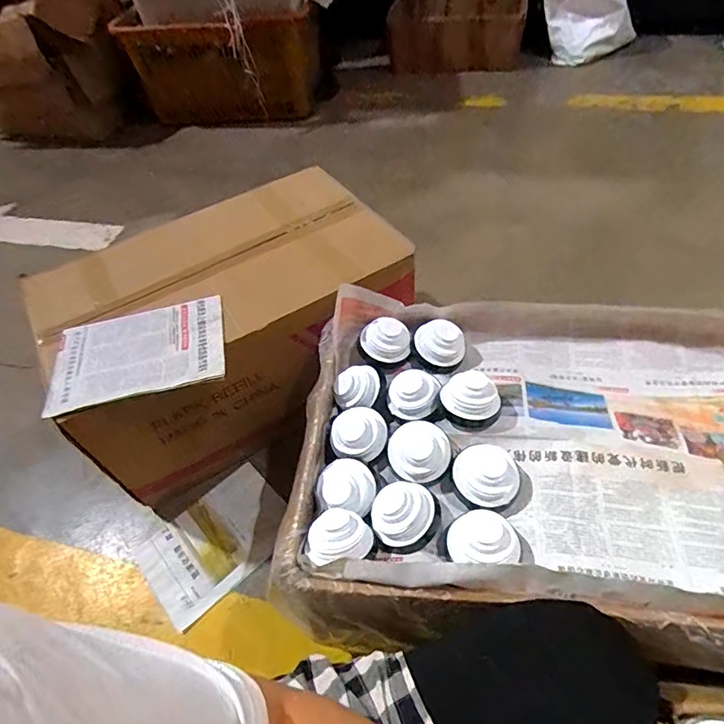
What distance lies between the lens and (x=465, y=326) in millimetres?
769

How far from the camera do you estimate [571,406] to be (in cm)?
69.2

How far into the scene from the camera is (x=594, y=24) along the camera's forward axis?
1895mm

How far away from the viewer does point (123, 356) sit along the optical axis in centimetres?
74.6

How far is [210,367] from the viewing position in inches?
28.61

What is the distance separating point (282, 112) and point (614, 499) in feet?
5.703

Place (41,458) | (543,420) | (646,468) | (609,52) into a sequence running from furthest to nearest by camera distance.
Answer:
(609,52), (41,458), (543,420), (646,468)

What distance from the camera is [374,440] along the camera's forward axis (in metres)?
0.660

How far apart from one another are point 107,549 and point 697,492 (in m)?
0.958

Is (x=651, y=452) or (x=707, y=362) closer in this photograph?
(x=651, y=452)

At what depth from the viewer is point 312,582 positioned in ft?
1.748

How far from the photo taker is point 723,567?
536mm

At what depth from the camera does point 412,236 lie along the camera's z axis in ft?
4.079

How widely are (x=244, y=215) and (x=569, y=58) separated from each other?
1.738 meters

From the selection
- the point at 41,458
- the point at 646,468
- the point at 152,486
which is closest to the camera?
the point at 646,468

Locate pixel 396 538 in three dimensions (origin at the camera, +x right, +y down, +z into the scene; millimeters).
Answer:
(40, 208, 567)

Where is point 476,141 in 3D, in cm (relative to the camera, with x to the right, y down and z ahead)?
(38.6, -74.6, 162.4)

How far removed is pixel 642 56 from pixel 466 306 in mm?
2096

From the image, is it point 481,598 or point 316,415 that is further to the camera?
point 316,415

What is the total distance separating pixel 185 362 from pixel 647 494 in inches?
26.19

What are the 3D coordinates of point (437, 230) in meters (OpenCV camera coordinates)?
(0.200, -0.349, 1.274)

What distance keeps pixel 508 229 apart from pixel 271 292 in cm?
71.5
